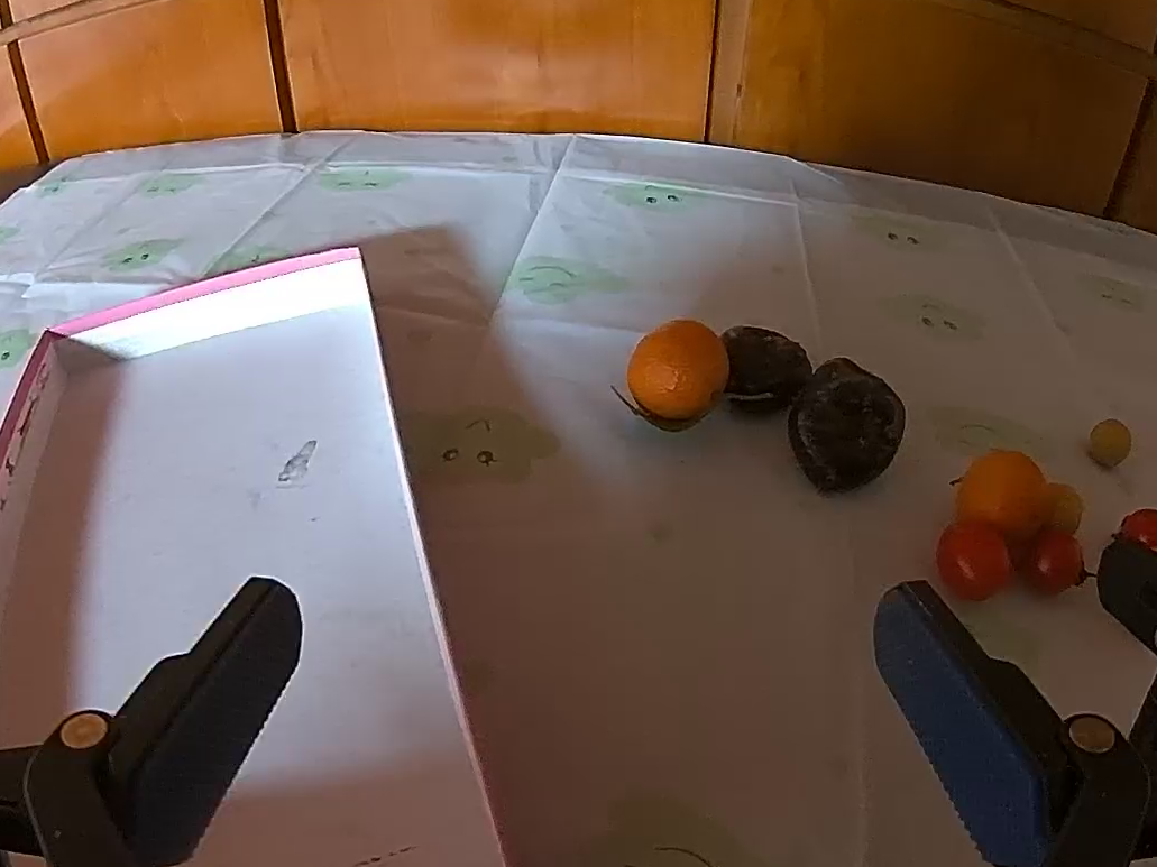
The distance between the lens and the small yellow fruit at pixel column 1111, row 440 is 0.268 m.
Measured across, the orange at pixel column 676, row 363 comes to 0.038 m.
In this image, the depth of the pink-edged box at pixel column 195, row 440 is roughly 0.263 m.
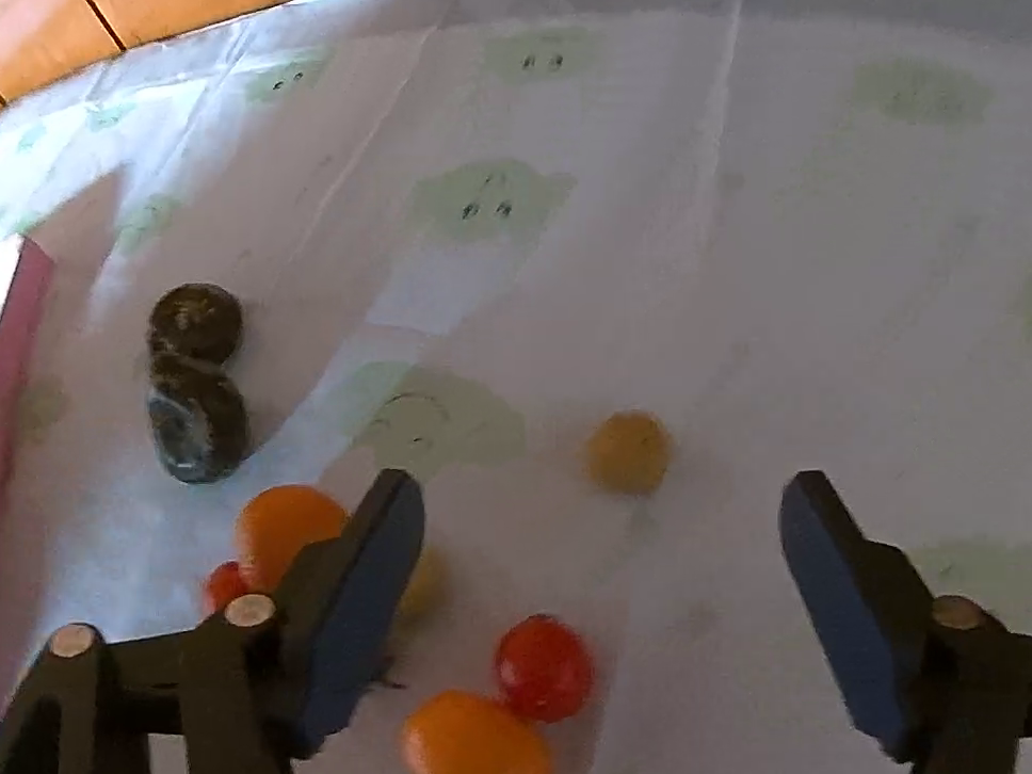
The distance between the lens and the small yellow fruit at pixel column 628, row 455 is 0.180 m.
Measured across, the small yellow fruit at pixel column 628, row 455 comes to 0.024 m.
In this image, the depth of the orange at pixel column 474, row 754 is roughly 0.129 m.
